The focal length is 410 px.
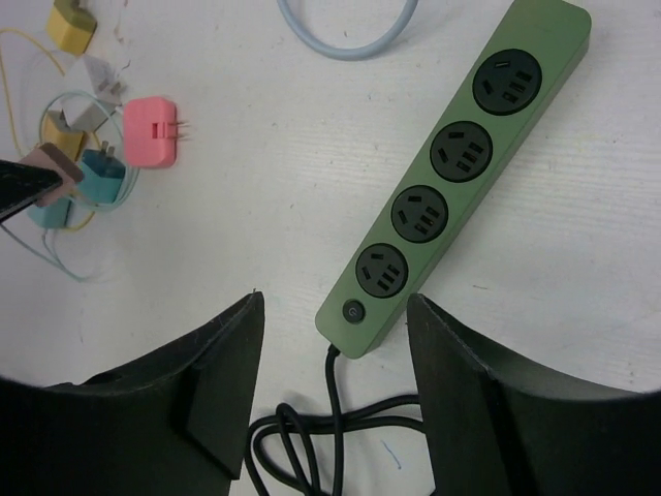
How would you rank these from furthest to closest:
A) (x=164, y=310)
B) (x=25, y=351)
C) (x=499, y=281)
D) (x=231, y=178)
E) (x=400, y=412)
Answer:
(x=25, y=351)
(x=164, y=310)
(x=231, y=178)
(x=400, y=412)
(x=499, y=281)

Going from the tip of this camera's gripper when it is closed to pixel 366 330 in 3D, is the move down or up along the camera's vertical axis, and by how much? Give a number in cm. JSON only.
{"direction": "down", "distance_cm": 3.3}

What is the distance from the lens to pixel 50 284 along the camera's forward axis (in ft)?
1.665

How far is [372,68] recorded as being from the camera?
0.965 feet

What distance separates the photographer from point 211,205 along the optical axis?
37.4 centimetres

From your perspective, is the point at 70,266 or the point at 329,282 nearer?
the point at 329,282

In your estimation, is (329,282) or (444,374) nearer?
(444,374)

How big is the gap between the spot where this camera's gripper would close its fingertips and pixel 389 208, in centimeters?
13.0

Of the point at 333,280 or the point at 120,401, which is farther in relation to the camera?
the point at 333,280

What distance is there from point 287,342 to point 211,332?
9.60 inches

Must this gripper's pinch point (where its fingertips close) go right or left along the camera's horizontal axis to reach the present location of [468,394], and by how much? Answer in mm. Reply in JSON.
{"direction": "right", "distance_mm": 27}

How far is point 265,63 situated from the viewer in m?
0.337

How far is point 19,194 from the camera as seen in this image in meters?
0.323

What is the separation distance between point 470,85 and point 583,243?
115 mm

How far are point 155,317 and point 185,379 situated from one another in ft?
1.249

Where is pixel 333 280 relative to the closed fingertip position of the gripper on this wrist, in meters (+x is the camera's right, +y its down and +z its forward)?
(-0.003, 0.002, 0.169)

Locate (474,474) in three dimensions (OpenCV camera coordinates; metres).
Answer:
(0.026, 0.043, 0.078)

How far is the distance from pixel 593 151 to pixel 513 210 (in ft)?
0.177

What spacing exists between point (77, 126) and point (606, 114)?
0.480m

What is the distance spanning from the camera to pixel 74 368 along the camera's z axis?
0.493 metres

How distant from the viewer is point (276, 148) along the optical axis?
0.337 m

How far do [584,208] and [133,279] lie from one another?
1.362ft

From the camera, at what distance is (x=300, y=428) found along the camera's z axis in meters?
0.320

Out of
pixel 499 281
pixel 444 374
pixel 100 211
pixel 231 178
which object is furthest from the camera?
pixel 100 211

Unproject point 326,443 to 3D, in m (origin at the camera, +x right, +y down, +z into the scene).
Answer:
(-0.010, 0.154, 0.329)

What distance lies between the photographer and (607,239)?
23.3 cm

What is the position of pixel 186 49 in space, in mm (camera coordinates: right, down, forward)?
(-143, -193, 378)
